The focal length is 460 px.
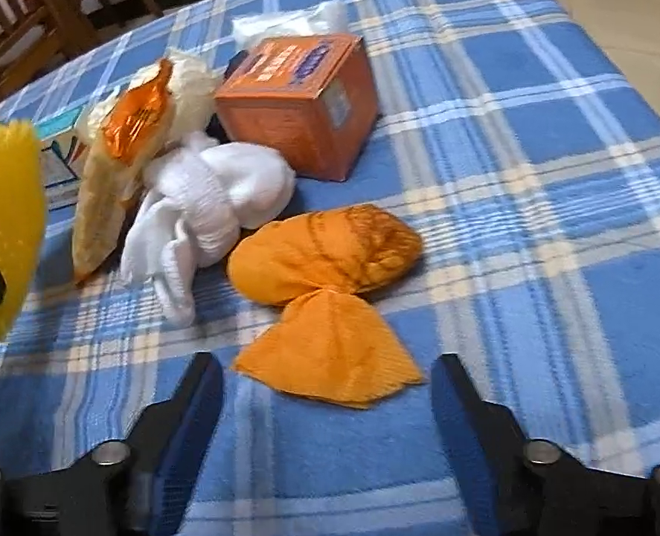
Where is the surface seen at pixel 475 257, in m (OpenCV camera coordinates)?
(0.048, -0.003, 0.148)

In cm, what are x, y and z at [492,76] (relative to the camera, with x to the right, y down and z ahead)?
(7.8, -9.1, 19.6)

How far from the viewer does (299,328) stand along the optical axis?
134mm

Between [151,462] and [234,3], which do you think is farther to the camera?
[234,3]

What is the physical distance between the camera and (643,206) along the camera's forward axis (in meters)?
0.137

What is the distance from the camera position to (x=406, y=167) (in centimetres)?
17.9

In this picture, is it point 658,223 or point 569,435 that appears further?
point 658,223

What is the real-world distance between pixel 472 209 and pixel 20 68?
1495 mm

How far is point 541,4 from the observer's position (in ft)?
0.732

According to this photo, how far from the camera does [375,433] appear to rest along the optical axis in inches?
5.00

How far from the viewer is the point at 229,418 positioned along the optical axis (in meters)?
0.143

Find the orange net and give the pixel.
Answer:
(327, 286)

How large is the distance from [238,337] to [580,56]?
20.6cm

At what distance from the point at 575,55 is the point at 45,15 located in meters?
1.558

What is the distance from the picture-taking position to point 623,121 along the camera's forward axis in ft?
0.523

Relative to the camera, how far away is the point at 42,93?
0.376m

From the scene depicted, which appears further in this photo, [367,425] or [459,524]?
[367,425]

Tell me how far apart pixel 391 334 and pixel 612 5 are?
155.0 centimetres
